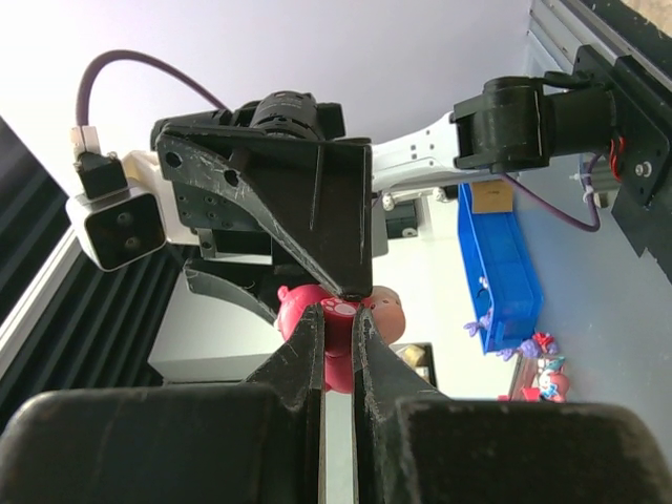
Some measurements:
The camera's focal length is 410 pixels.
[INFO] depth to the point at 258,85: 69.1 cm.
